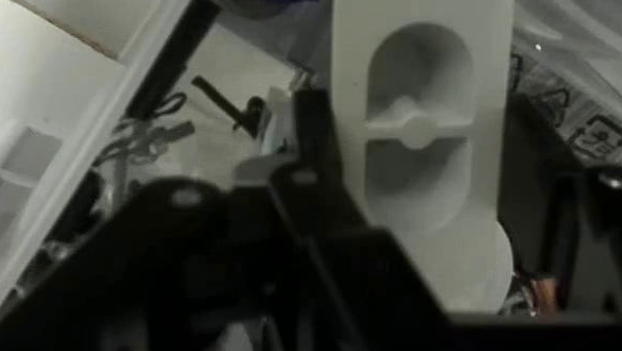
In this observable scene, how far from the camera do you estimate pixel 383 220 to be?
0.550 feet

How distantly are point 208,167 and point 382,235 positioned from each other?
0.10m

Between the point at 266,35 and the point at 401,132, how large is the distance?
4.6cm

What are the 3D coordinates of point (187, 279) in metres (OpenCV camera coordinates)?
(-0.018, 0.015, 0.115)

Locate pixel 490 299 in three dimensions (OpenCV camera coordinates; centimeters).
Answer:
(3.9, 2.6, 17.4)

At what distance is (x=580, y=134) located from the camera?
206 millimetres

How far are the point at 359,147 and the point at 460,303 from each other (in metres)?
0.04

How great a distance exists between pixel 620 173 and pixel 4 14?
0.23m

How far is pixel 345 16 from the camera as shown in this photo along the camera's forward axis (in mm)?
151

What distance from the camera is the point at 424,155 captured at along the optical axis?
0.17 metres

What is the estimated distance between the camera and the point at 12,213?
0.23m

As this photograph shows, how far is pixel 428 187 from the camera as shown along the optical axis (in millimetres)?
169

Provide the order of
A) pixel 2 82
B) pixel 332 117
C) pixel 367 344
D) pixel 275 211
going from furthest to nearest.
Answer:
pixel 2 82, pixel 332 117, pixel 275 211, pixel 367 344

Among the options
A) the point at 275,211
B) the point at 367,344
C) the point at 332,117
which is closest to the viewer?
the point at 367,344

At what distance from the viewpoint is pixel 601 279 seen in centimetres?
11.1

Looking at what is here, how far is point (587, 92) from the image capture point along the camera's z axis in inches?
7.78

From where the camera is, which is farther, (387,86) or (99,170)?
(99,170)

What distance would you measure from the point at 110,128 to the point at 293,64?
0.05 metres

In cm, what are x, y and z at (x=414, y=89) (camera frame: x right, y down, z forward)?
(2.2, -1.8, 16.4)

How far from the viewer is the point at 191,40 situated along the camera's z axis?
174 mm

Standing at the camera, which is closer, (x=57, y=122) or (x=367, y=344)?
(x=367, y=344)

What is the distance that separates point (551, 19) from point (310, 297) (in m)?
0.10

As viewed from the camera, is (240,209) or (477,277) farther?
(477,277)
